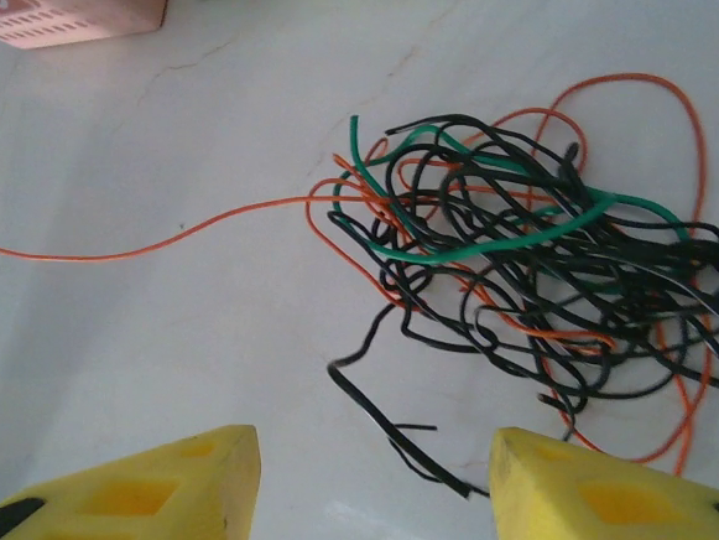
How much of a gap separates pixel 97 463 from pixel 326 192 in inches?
9.28

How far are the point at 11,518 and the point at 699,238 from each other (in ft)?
0.613

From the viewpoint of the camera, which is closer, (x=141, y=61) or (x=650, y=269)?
(x=650, y=269)

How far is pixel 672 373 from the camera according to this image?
0.156 m

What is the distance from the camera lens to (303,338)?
0.237 m

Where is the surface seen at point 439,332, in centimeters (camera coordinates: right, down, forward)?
(3.3, 2.6, 20.0)

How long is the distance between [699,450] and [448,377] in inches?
3.40

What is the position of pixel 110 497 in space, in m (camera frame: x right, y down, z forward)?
(-0.036, 0.033, 0.069)

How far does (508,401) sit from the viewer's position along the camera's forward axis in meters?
0.183

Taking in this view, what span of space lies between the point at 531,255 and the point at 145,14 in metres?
0.294

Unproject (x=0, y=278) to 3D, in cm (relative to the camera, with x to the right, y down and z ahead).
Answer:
(-30.2, 0.7, 41.0)

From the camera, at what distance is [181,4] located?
31.9 centimetres

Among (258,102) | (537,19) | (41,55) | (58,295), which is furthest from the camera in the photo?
(41,55)

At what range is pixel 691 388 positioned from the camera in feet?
0.503

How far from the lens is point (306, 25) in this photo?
258 mm

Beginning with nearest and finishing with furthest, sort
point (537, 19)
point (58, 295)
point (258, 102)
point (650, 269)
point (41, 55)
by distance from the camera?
1. point (650, 269)
2. point (537, 19)
3. point (258, 102)
4. point (58, 295)
5. point (41, 55)

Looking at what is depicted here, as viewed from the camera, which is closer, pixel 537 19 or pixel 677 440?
pixel 677 440

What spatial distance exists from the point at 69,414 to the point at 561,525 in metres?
0.362

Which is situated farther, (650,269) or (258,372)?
(258,372)

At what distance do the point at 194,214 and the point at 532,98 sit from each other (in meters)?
0.196

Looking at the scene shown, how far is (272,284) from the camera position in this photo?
0.251 metres

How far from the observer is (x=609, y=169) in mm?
174

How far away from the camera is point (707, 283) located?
0.154 m
